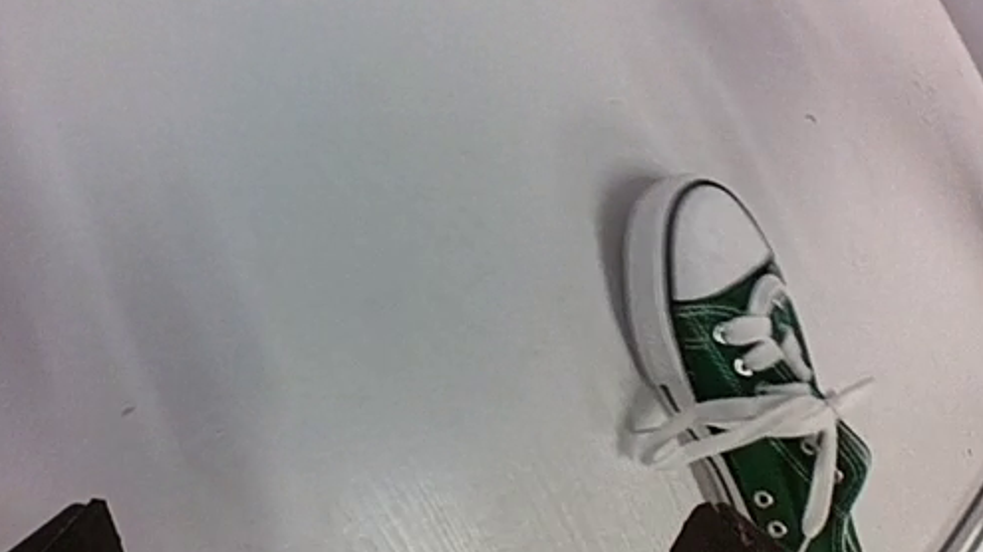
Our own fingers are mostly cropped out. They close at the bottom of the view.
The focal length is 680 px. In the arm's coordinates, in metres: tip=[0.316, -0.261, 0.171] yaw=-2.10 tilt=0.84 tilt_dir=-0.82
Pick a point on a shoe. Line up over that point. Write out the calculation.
Shoe: at (721, 344)
Spot straight below the gripper: (279, 480)
Gap right in the picture ≈ 0.181 m
Gap up in the picture ≈ 0.050 m
Picture right, in the arm's axes = (cos(yaw), sin(yaw)) = (cos(-2.10), sin(-2.10)) = (-0.505, -0.863)
Picture up, in the arm's axes = (-sin(yaw), cos(yaw)) = (0.863, -0.505)
Move = gap right × picture right + gap up × picture up = 0.181 × (-0.505, -0.863) + 0.050 × (0.863, -0.505) = (-0.048, -0.181) m
New position = tip + move = (0.316, -0.261) + (-0.048, -0.181) = (0.268, -0.442) m
Length of the move = √((-0.048)² + (-0.181)²) = 0.187 m
Lined up already (within 0.02 m)? 0.187 ≥ 0.02, so no
